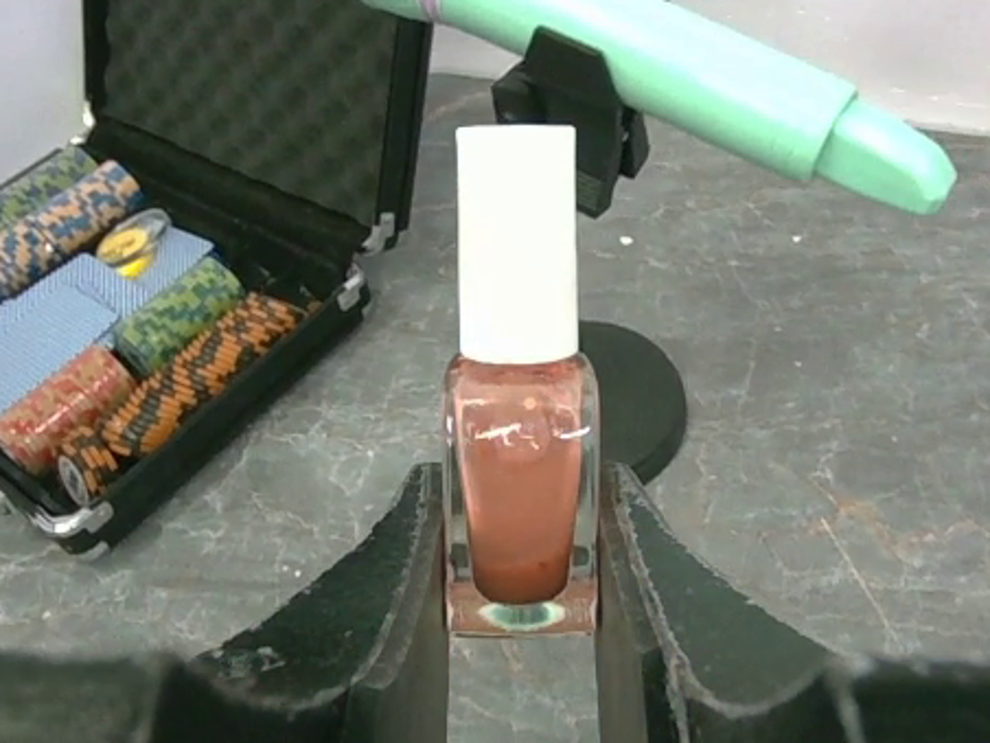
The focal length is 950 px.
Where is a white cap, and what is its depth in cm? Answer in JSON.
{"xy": [520, 316], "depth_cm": 12.2}
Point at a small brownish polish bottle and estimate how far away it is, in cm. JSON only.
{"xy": [520, 410], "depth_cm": 11.9}
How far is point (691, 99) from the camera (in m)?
0.278
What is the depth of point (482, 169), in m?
0.119
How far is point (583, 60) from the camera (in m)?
0.284
